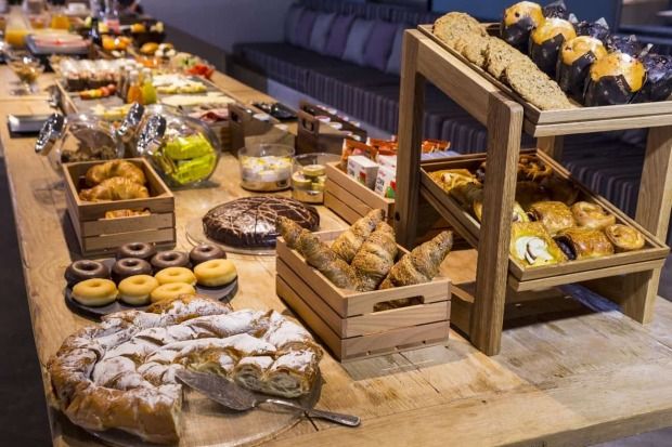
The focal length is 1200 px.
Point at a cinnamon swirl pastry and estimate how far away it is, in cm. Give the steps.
Location: (166, 346)
Edge pixels: (51, 383), (311, 340)
Apparent span = √((311 − 51)² + (383 − 340)²) = 264 px
Real span ≈ 34.6 cm
Distance from the camera = focal length × real span ÷ apparent span = 1200 × 34.6 ÷ 264 = 157.3 cm
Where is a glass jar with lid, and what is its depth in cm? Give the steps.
Location: (77, 140)
Edge pixels: (37, 139), (120, 142)
Apparent span = √((120 − 37)² + (142 − 139)²) = 83 px
Real span ≈ 16.7 cm
Distance from the camera = focal length × real span ÷ apparent span = 1200 × 16.7 ÷ 83 = 241.4 cm
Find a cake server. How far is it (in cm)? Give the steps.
Location: (249, 397)
Edge pixels: (178, 378), (358, 423)
Apparent span = √((358 − 178)² + (423 − 378)²) = 186 px
Real span ≈ 24.0 cm
Distance from the camera = focal length × real span ÷ apparent span = 1200 × 24.0 ÷ 186 = 154.8 cm
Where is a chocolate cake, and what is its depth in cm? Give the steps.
Location: (255, 220)
Edge pixels: (203, 227), (317, 212)
Apparent span = √((317 − 203)² + (227 − 212)²) = 115 px
Real span ≈ 19.8 cm
Distance from the camera = focal length × real span ÷ apparent span = 1200 × 19.8 ÷ 115 = 206.6 cm
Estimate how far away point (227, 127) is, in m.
2.737
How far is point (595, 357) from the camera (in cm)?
170.1
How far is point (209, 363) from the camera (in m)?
1.570
